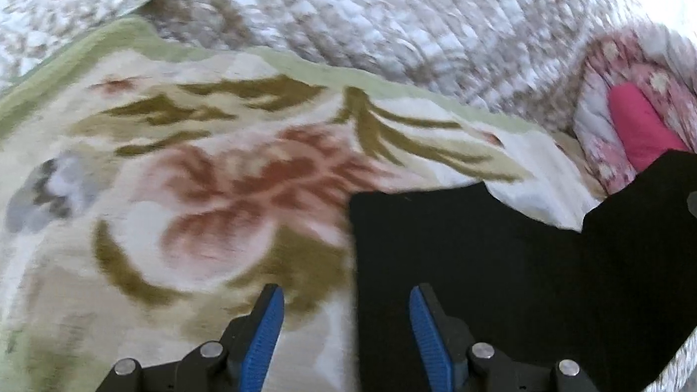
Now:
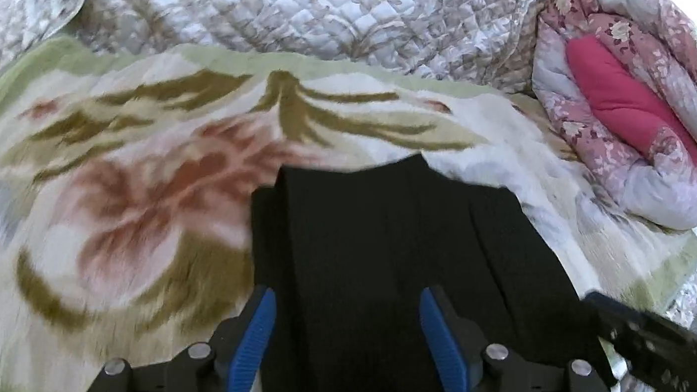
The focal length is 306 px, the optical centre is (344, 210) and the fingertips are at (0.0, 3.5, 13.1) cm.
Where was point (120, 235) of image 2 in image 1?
[208, 221]
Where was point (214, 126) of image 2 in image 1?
[295, 131]
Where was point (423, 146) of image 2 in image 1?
[481, 175]
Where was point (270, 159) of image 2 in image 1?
[352, 170]
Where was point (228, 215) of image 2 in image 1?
[324, 217]
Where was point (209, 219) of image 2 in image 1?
[305, 217]
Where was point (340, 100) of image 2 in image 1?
[408, 122]
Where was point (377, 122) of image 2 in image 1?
[441, 147]
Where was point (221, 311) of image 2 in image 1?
[317, 301]
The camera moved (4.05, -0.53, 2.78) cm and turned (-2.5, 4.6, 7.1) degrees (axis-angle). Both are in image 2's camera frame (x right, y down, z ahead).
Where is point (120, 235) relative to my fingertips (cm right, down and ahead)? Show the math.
In image 1: (208, 221)
Lens distortion: too large to triangulate
Depth ≈ 16.7 cm
Right of the camera ≈ -15.2 cm
Down from the camera ≈ 1.7 cm
Offset = (right, down, depth) − fingertips = (-15.2, 1.7, 16.7) − (0.0, 3.5, 13.1) = (-15.2, -1.8, 3.6) cm
Between the fingers? no
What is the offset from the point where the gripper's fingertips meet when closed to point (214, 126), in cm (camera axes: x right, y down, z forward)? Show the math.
In image 1: (295, 131)
Lens distortion: too large to triangulate
Depth ≈ 26.0 cm
Right of the camera ≈ -12.2 cm
Down from the camera ≈ -7.8 cm
Offset = (right, down, depth) − fingertips = (-12.2, -7.8, 26.0) − (0.0, 3.5, 13.1) = (-12.2, -11.3, 12.9) cm
Between the fingers? no
